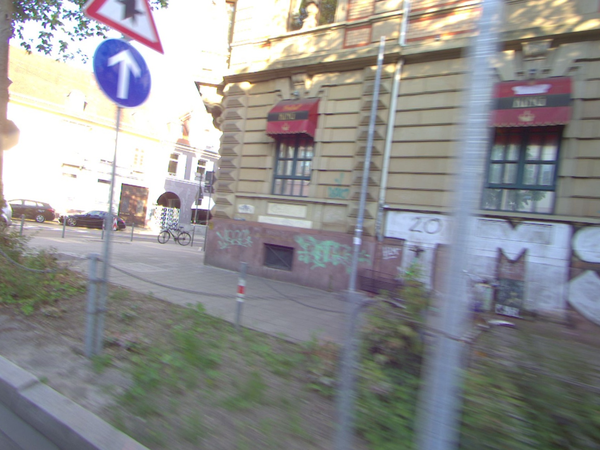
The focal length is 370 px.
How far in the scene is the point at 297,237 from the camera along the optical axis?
344 inches

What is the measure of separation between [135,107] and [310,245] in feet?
18.5

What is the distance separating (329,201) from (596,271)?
4.89 metres

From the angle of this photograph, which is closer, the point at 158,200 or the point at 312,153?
the point at 312,153

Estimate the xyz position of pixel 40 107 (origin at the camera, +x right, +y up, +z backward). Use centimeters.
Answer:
(-2046, 887, -2843)

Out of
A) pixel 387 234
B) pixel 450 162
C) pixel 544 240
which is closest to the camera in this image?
pixel 544 240

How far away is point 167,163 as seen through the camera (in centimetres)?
3505

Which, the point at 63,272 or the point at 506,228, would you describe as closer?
the point at 63,272

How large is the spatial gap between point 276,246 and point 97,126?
28.9 m

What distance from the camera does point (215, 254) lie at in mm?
9898

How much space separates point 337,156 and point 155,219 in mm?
29904

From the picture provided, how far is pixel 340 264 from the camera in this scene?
818 cm

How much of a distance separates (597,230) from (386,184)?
142 inches

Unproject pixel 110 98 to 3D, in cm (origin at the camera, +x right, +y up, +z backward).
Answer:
(-168, 107, -323)

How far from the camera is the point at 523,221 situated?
6808mm

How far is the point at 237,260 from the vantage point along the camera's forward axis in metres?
9.53

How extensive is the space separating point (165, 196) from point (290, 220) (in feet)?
110

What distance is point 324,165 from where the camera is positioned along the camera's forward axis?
343 inches

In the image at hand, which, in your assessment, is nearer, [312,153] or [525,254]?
[525,254]

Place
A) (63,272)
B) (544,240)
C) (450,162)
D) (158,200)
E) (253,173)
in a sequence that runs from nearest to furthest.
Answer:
1. (63,272)
2. (544,240)
3. (450,162)
4. (253,173)
5. (158,200)

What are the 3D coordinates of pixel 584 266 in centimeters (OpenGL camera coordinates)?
(466, -66, -628)

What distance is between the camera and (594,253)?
6.31 meters

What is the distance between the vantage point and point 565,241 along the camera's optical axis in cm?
651
